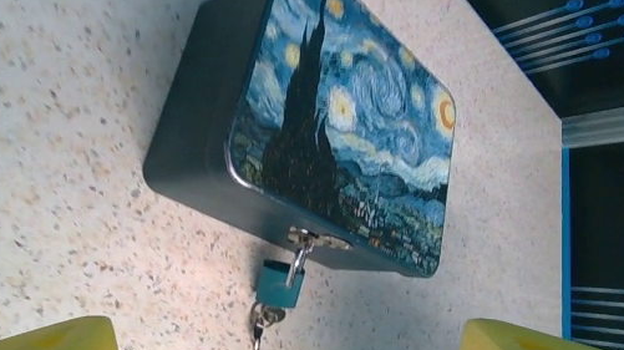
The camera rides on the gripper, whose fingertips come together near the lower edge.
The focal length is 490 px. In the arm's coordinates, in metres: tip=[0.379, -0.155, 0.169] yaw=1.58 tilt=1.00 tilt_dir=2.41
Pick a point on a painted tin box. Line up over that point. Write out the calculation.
Painted tin box: pixel (345, 125)
Going straight down, the gripper lands at: (18, 298)
Error right in the image ≈ 0.122 m
Error up in the image ≈ 0.085 m
Image right, in the arm's axes = (cos(yaw), sin(yaw)) = (cos(1.58), sin(1.58)) = (-0.009, 1.000)
Image up, in the arm's axes = (-sin(yaw), cos(yaw)) = (-1.000, -0.009)
Move = error right * image right + error up * image up = 0.122 * (-0.009, 1.000) + 0.085 * (-1.000, -0.009) = (-0.086, 0.121) m
Goal = tip + move = (0.379, -0.155) + (-0.086, 0.121) = (0.293, -0.034) m
Distance to move = sqrt((-0.086)^2 + 0.121^2) = 0.148 m
Lined up to begin with (within 0.02 m)? 0.148 >= 0.02, so no
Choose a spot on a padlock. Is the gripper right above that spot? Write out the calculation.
Padlock: pixel (280, 285)
Going straight down, the gripper lands at: (18, 298)
Error right in the image ≈ 0.131 m
Error up in the image ≈ 0.003 m
Image right, in the arm's axes = (cos(yaw), sin(yaw)) = (cos(1.58), sin(1.58)) = (-0.009, 1.000)
Image up, in the arm's axes = (-sin(yaw), cos(yaw)) = (-1.000, -0.009)
Move = error right * image right + error up * image up = 0.131 * (-0.009, 1.000) + 0.003 * (-1.000, -0.009) = (-0.004, 0.131) m
Goal = tip + move = (0.379, -0.155) + (-0.004, 0.131) = (0.375, -0.024) m
Distance to move = sqrt((-0.004)^2 + 0.131^2) = 0.131 m
Lined up (within 0.02 m)? 0.131 >= 0.02, so no
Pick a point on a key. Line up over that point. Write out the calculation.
Key: pixel (259, 325)
Going straight down, the gripper lands at: (18, 298)
Error right in the image ≈ 0.134 m
Error up in the image ≈ -0.021 m
Image right, in the arm's axes = (cos(yaw), sin(yaw)) = (cos(1.58), sin(1.58)) = (-0.009, 1.000)
Image up, in the arm's axes = (-sin(yaw), cos(yaw)) = (-1.000, -0.009)
Move = error right * image right + error up * image up = 0.134 * (-0.009, 1.000) + (-0.021) * (-1.000, -0.009) = (0.020, 0.134) m
Goal = tip + move = (0.379, -0.155) + (0.020, 0.134) = (0.399, -0.021) m
Distance to move = sqrt(0.020^2 + 0.134^2) = 0.135 m
Lined up to begin with (within 0.02 m)? 0.135 >= 0.02, so no
